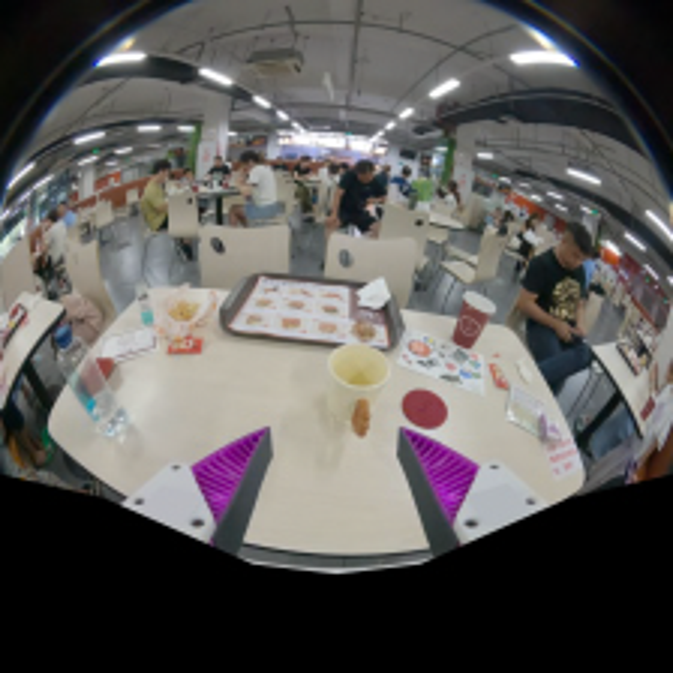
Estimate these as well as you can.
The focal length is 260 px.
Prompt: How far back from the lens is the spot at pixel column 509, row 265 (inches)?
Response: about 172.9 inches

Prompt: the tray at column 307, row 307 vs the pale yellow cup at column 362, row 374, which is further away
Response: the tray

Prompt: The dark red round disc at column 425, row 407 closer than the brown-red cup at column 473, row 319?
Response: yes

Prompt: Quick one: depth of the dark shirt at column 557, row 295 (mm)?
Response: about 1013 millimetres

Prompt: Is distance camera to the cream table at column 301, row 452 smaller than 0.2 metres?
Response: no

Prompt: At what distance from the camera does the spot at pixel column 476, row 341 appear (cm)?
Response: about 59.4 centimetres

